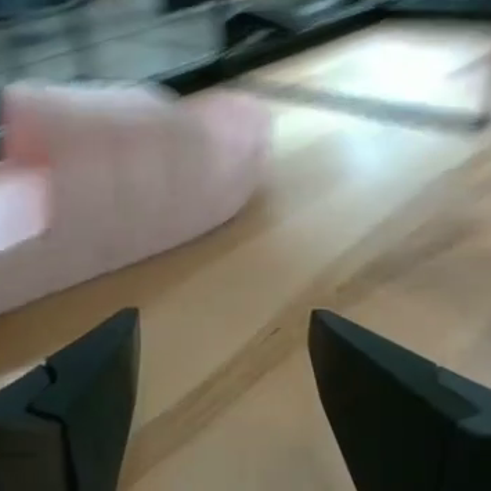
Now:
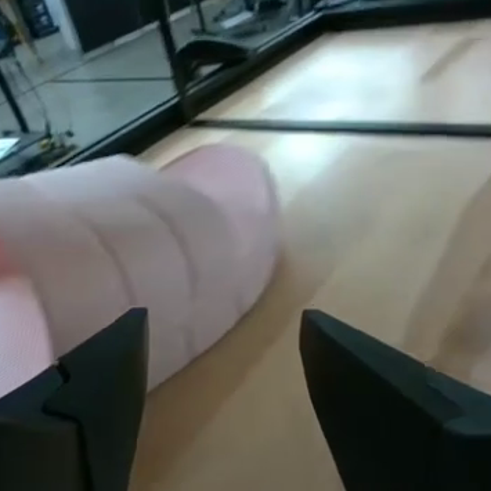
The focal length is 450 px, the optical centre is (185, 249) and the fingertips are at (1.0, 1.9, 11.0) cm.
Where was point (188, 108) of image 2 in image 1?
[229, 67]
